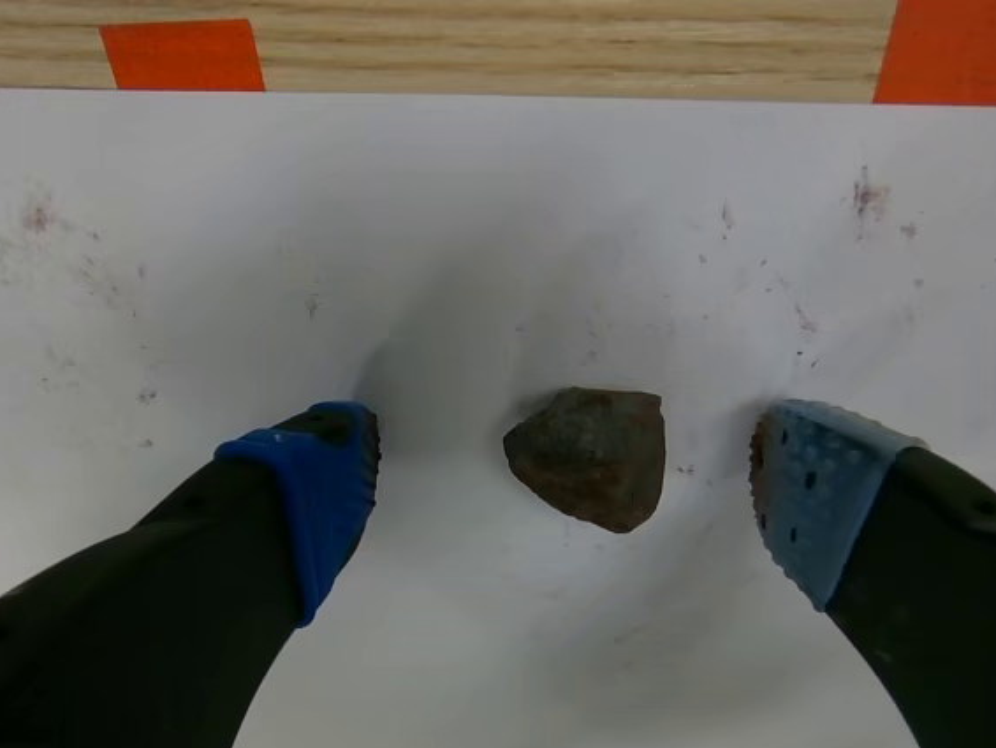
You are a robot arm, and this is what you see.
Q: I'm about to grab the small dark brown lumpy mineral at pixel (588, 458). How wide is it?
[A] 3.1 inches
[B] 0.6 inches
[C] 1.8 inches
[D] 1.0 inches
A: [D]
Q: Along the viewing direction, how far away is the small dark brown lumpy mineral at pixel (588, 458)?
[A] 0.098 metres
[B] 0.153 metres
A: [A]
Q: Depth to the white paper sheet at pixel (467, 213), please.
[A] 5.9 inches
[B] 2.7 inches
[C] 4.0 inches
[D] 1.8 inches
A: [C]
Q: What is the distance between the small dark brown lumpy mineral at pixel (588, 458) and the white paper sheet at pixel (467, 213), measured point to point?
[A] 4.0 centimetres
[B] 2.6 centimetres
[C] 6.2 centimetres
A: [A]
